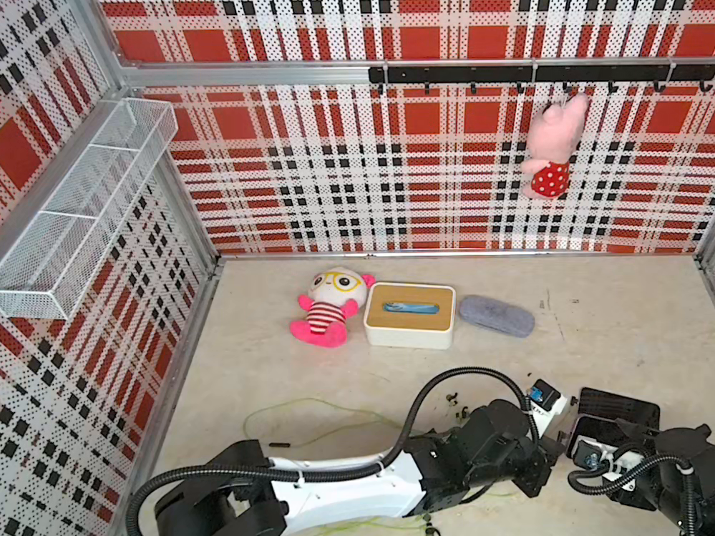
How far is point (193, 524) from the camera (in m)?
0.46
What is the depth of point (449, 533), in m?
0.84
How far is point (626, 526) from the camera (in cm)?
84.6
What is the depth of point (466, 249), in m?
1.29
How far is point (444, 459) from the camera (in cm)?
63.3
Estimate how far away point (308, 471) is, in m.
0.50
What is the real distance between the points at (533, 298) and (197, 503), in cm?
83.6
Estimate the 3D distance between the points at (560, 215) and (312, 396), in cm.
68.9
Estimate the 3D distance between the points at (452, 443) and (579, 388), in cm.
45.0
